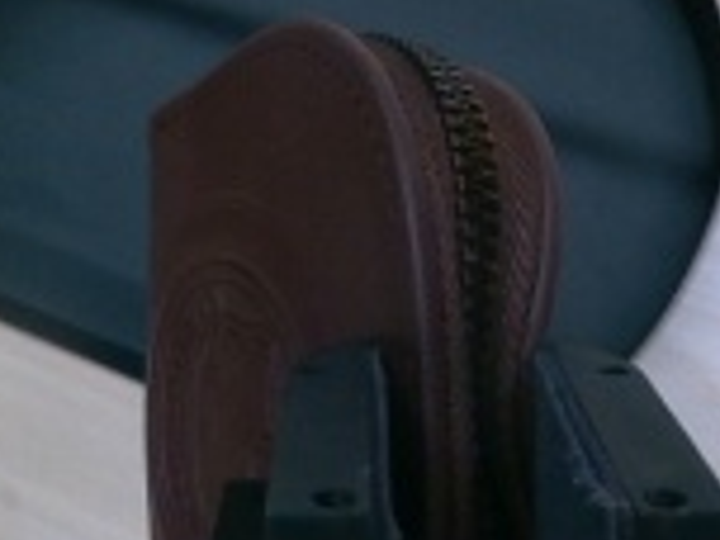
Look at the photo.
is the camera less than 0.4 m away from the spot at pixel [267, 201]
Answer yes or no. Yes.
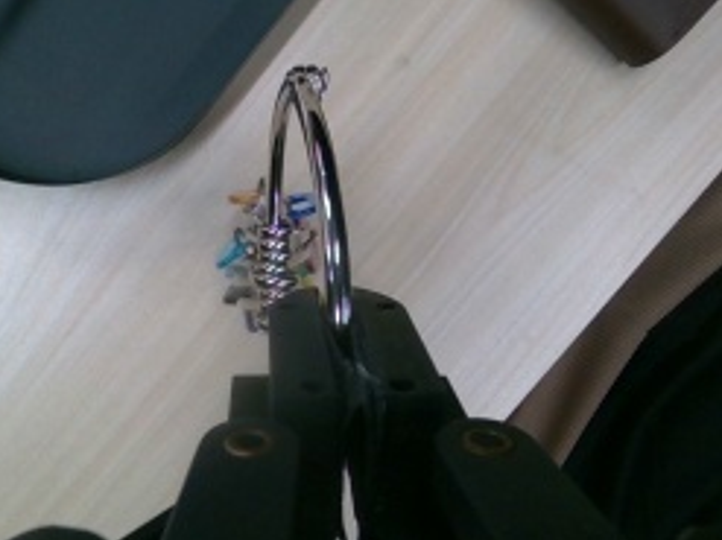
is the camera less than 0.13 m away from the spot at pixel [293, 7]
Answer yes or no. No.
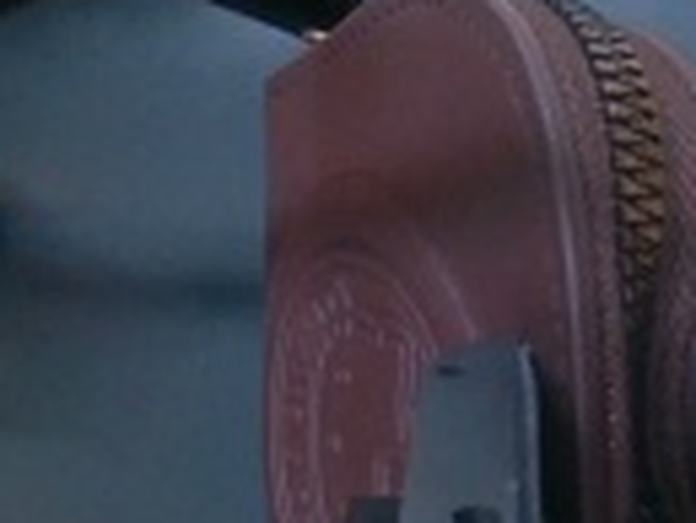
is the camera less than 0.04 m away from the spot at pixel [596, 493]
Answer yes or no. No.
